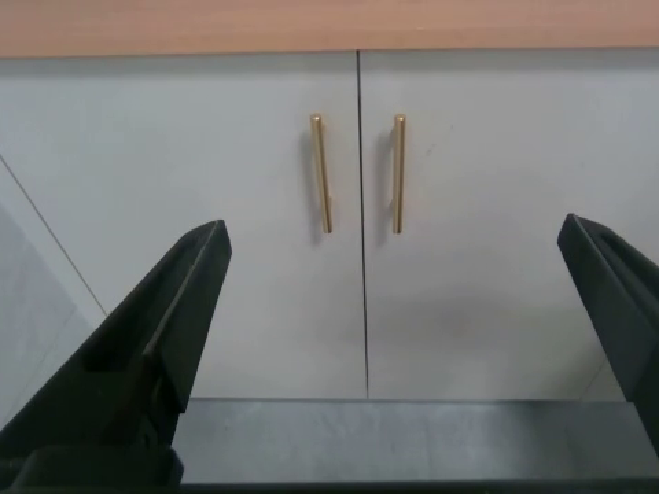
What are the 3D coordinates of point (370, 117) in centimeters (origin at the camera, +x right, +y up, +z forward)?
(3.6, 11.3, 38.8)

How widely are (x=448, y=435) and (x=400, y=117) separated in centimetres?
63.2

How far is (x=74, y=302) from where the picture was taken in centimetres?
65.4

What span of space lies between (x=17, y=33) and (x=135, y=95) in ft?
0.296

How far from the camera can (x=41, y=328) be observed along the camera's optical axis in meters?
0.577

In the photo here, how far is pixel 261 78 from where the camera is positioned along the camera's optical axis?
37.7 centimetres

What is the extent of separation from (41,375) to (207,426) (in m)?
0.338

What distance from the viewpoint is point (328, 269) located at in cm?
55.7

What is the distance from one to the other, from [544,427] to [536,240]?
0.487 meters

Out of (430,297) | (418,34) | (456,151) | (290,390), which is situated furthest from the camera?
(290,390)

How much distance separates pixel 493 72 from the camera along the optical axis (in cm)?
35.2

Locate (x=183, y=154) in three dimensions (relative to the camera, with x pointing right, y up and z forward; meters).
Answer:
(-0.143, 0.092, 0.454)

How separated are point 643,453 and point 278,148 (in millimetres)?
835

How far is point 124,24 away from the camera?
0.364 m

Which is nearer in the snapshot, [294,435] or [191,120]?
[191,120]

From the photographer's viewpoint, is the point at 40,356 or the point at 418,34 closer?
the point at 418,34

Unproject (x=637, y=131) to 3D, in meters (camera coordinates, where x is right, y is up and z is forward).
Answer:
(0.279, 0.106, 0.383)

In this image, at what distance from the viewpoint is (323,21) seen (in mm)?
343

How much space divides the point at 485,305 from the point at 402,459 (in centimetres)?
37.0

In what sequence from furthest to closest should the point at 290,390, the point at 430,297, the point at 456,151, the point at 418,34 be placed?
1. the point at 290,390
2. the point at 430,297
3. the point at 456,151
4. the point at 418,34

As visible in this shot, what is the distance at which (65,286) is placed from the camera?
629 mm

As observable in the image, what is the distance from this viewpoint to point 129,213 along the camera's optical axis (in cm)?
52.4

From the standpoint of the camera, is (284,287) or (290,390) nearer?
(284,287)
